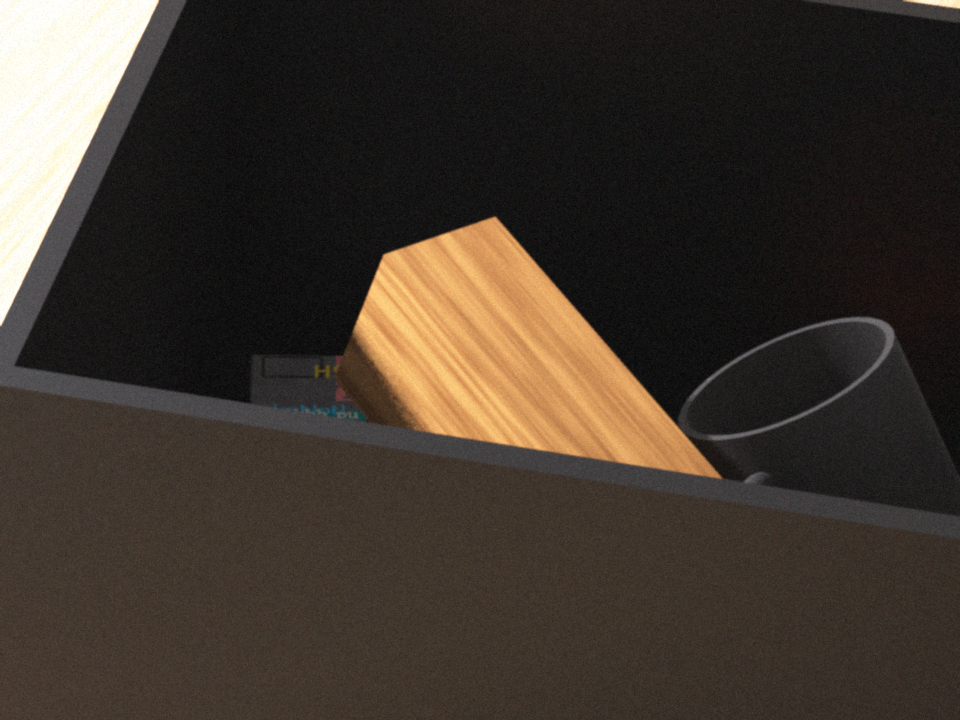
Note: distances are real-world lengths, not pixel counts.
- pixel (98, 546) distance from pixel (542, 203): 0.3 m
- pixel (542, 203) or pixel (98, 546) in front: pixel (98, 546)
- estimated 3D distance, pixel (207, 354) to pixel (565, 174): 0.2 m
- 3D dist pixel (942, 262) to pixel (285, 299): 0.3 m
